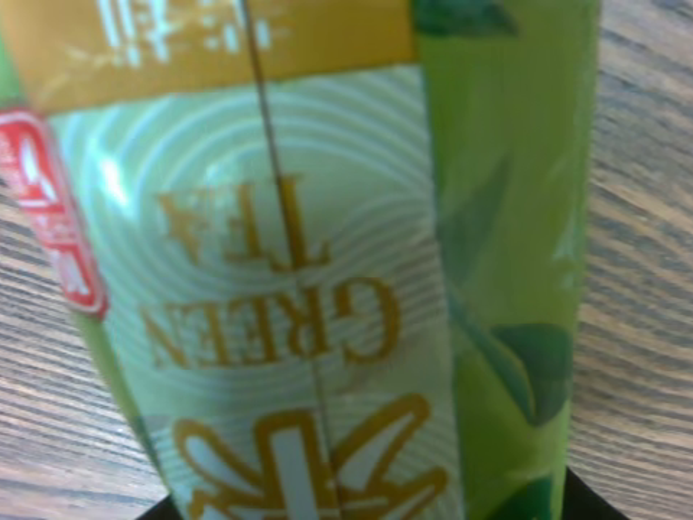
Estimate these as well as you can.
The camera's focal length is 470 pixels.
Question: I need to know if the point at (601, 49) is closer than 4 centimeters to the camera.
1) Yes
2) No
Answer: 2

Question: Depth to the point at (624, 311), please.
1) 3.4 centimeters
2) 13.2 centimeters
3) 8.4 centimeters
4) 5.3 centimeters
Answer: 3

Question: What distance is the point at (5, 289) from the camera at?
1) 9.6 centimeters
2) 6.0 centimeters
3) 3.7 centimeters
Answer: 1

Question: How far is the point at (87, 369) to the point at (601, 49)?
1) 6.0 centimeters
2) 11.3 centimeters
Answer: 2

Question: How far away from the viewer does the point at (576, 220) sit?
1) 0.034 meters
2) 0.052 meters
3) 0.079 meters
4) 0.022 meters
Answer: 3

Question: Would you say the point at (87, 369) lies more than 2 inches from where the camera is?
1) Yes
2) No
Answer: 1

